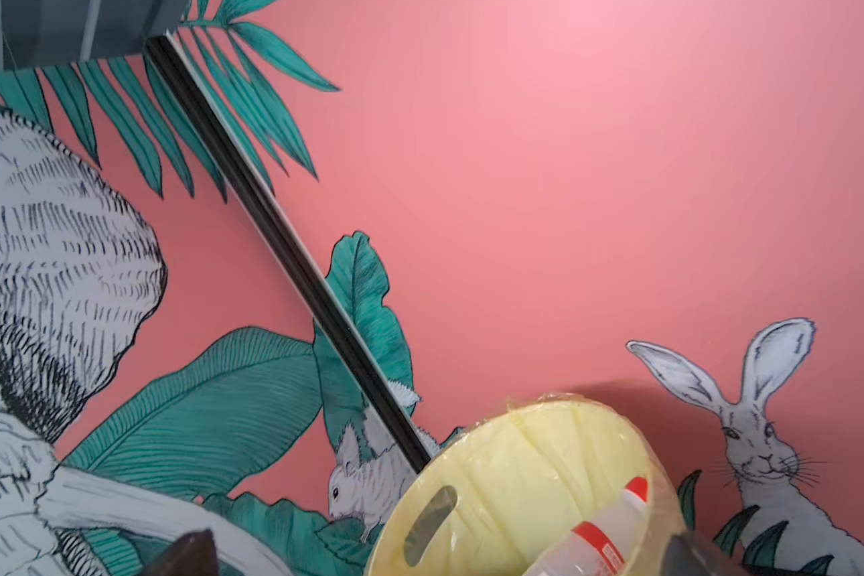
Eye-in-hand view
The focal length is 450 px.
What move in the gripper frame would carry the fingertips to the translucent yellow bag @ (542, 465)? right by 122 millimeters / down by 297 millimeters / forward by 304 millimeters
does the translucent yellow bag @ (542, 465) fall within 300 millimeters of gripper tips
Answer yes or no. no
